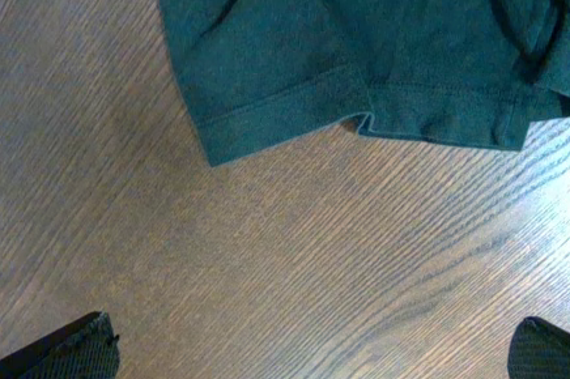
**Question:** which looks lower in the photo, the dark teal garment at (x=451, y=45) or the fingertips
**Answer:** the fingertips

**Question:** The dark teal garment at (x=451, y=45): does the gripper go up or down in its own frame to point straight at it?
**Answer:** up

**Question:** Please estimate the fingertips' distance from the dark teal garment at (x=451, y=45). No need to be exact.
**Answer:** roughly 16 centimeters

